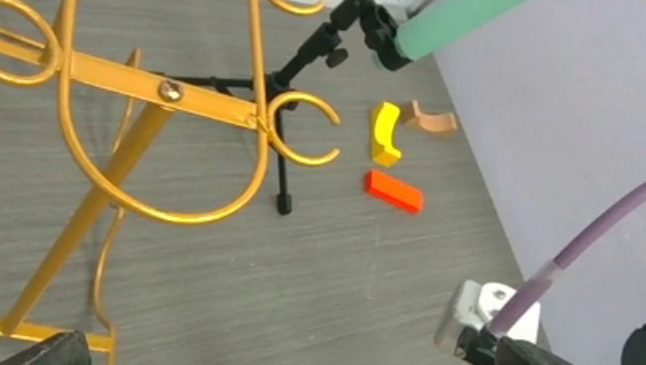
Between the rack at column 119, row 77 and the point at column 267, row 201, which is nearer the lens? the rack at column 119, row 77
